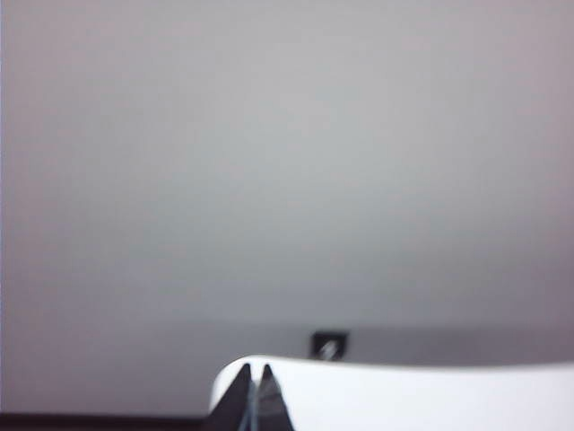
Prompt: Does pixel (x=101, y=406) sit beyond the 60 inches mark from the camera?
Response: No

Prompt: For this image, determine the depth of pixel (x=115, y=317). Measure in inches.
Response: Pixel (x=115, y=317) has a depth from the camera of 37.7 inches.

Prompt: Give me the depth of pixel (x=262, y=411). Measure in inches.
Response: The camera is separated from pixel (x=262, y=411) by 3.2 inches.

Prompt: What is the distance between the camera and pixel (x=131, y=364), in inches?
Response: Looking through the camera, pixel (x=131, y=364) is about 40.9 inches away.

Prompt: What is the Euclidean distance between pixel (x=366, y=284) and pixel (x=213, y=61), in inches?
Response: Going straight from pixel (x=366, y=284) to pixel (x=213, y=61) covers 22.0 inches.

